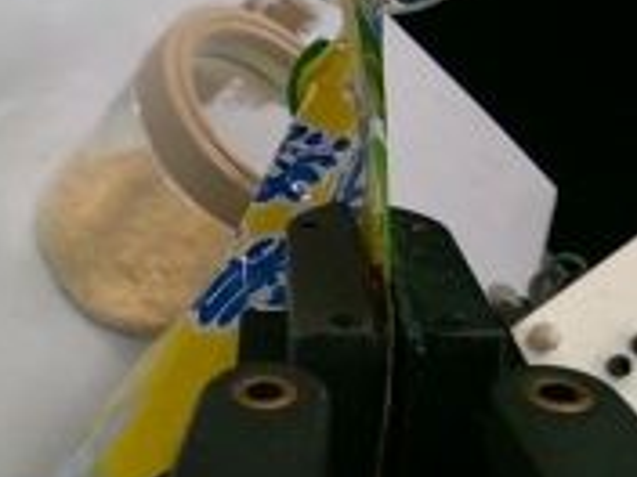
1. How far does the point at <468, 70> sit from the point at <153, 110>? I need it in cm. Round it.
99 centimetres
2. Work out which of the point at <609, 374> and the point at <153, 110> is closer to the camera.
the point at <609, 374>
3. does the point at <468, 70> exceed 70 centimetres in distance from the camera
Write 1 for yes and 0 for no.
1
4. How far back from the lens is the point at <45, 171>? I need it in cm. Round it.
29 centimetres
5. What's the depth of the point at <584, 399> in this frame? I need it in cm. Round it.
7 centimetres
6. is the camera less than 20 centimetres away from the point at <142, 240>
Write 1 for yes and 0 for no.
0
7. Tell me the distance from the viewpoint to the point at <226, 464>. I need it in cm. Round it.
6 centimetres
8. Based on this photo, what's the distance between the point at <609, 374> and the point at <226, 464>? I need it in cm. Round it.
11 centimetres
